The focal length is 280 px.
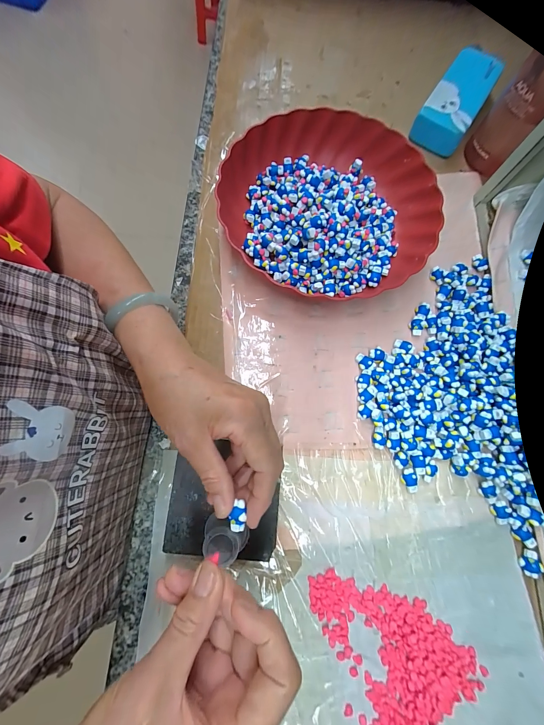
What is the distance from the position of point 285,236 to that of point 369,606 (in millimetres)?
372

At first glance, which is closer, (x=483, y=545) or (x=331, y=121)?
(x=483, y=545)

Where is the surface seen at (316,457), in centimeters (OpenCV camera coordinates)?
(4.5, 9.5, 28.4)

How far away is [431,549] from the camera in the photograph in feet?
0.887

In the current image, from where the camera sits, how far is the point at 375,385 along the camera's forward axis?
0.981ft

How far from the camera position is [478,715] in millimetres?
242

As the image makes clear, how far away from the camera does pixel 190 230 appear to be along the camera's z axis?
1.168ft

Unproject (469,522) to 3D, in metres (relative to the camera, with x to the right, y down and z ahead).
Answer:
(0.194, 0.158, 0.278)

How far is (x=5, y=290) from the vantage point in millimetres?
155

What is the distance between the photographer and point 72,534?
186 millimetres

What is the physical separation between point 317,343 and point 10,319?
253mm

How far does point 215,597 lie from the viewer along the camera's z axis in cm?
15.6

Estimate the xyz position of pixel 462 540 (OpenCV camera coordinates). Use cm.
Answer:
(18.5, 17.3, 27.4)

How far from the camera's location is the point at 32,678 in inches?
7.78

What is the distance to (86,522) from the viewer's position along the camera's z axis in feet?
0.651

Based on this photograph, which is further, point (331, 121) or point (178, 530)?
point (331, 121)

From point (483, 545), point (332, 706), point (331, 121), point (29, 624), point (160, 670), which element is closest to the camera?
point (160, 670)

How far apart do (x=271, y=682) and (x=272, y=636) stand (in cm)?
1.6

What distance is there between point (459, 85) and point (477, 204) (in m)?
0.181

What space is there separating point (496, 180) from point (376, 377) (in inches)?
11.77

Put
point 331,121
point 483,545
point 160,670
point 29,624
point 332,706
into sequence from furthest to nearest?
point 331,121, point 483,545, point 332,706, point 29,624, point 160,670

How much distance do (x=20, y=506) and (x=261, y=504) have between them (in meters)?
0.140

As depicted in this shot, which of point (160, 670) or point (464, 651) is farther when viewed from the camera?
point (464, 651)
